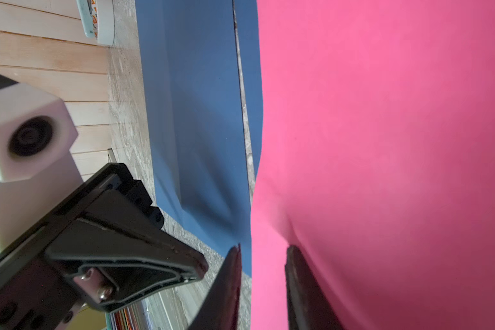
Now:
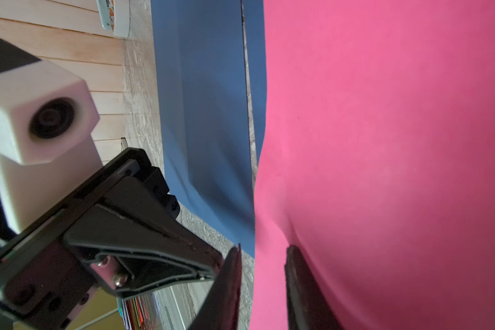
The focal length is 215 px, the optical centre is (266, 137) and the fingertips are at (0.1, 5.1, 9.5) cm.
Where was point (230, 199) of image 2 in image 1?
[213, 209]
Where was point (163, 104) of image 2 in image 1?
[151, 115]
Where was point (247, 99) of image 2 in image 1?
[242, 109]
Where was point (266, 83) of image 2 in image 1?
[264, 93]
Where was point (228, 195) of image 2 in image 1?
[211, 206]
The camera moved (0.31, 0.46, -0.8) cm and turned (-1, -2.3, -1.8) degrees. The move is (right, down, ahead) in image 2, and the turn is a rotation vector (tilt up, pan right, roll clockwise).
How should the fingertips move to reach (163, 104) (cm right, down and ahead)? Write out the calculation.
Same point in image 1: (151, 115)
Lens distortion: small
With the camera's turn undone = (151, 115) rotated by (1, 2.3, 1.8) degrees = (162, 108)
Parallax in y = 108 - 104 = 4 px, too small to triangulate
Depth by eye ~ 27.0 cm
Right of the camera ~ -12.9 cm
Down from the camera ~ -3.9 cm
Offset = (right, down, depth) - fingertips = (-12.9, -3.9, 27.0) - (0.1, 5.1, 9.5) = (-13.0, -9.0, 17.5) cm
Is that point where the fingertips would close? no
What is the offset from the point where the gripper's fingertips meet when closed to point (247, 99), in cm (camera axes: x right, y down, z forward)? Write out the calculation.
Same point in image 1: (242, 109)
Lens distortion: small
With the camera's turn undone = (242, 109) rotated by (1, 2.3, 1.8) degrees = (252, 105)
Parallax in y = 105 - 99 = 6 px, too small to triangulate
Depth by eye ~ 12.5 cm
Right of the camera = (x - centre x) * depth / focal length = (247 - 266) * 12.5 / 215 = -1.1 cm
Down from the camera = (y - centre y) * depth / focal length = (99 - 137) * 12.5 / 215 = -2.2 cm
Offset = (right, down, depth) - fingertips = (-1.1, -2.2, 12.5) - (0.1, 5.1, 9.5) = (-1.2, -7.3, 3.0) cm
Is that point where the fingertips would close? no
